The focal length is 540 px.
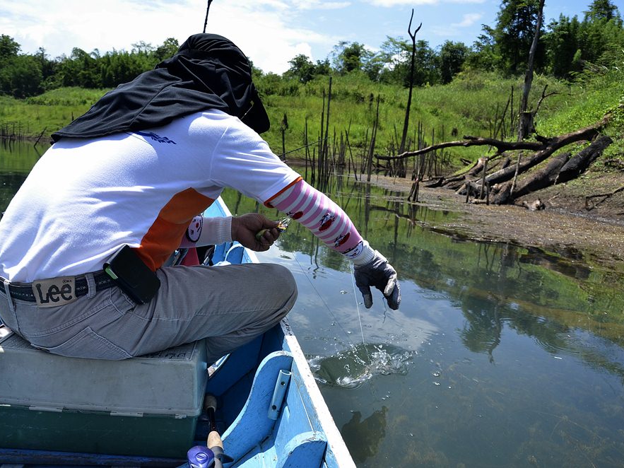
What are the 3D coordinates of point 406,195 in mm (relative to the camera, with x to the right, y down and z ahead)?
(2488, -1012, 14086)

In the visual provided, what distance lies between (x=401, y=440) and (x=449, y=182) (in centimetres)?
1382

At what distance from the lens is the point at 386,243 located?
7290 millimetres

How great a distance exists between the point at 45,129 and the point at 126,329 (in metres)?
34.2

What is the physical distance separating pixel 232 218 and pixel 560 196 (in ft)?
31.4

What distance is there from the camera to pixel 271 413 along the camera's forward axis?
1931mm

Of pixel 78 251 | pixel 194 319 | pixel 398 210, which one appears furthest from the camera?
pixel 398 210

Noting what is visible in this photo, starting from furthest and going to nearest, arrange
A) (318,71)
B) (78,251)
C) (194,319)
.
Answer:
(318,71)
(194,319)
(78,251)

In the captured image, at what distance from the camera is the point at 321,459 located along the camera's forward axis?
1.49 metres

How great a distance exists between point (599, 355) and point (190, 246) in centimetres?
303

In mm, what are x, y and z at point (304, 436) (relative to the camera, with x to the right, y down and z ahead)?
(-20, 560, 1482)

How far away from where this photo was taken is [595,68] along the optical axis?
735 inches

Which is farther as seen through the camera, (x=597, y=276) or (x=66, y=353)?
(x=597, y=276)

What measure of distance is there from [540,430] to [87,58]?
55.1m

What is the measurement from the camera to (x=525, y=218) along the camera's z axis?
30.8 ft

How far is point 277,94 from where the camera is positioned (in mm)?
34039

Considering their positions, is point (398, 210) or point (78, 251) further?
point (398, 210)

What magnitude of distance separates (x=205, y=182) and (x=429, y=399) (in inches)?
82.1

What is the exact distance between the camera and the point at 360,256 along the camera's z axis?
7.03ft

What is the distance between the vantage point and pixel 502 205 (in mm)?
11307

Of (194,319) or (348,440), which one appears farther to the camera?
(348,440)

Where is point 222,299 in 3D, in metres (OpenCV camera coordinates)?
(-0.31, 0.23, 1.86)

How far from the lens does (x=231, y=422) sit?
227cm
